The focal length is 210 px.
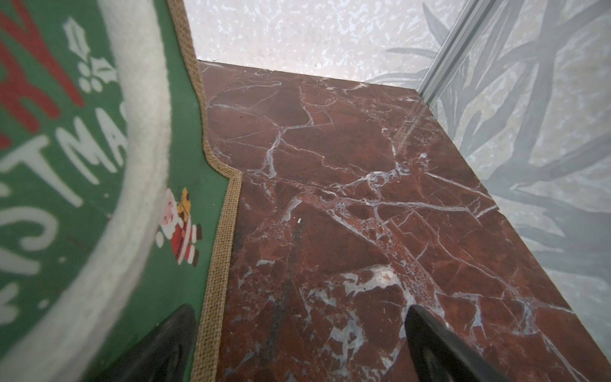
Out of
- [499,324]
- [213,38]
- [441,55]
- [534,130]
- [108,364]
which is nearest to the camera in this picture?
[108,364]

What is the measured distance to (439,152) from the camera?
0.307 m

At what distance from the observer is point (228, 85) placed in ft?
1.048

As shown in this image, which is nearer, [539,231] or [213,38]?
[539,231]

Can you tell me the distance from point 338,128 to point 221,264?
0.226 meters

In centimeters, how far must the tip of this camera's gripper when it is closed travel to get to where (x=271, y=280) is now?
7.9

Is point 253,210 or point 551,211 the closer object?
point 253,210

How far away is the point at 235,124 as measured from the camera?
27.2 centimetres

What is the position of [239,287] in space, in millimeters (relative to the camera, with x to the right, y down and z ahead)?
(-44, 68, 163)

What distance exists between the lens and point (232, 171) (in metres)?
0.224

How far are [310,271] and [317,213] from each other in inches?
2.17

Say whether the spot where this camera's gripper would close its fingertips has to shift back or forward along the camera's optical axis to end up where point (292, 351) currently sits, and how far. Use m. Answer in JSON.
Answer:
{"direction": "forward", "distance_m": 0.050}

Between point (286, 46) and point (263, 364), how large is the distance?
0.419 metres

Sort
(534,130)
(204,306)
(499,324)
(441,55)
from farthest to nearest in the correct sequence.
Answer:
(441,55), (534,130), (499,324), (204,306)

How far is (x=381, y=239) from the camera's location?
20.8 cm

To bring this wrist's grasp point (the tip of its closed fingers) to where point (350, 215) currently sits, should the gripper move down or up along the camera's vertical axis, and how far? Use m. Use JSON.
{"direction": "up", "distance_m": 0.029}

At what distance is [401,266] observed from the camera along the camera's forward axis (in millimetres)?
195

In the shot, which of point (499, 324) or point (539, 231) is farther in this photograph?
point (539, 231)

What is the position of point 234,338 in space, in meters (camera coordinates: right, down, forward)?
(-0.043, 0.092, 0.144)

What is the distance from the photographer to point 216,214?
0.186 m

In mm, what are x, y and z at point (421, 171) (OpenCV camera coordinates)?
(159, -25, 277)

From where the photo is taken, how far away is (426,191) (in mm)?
256

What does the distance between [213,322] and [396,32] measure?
47.1cm

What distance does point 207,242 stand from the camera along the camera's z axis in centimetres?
16.7

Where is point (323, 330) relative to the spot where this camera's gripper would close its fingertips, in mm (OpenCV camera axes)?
(18, 43, 60)

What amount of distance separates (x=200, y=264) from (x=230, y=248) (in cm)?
2.6

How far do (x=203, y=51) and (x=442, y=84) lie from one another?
448 mm
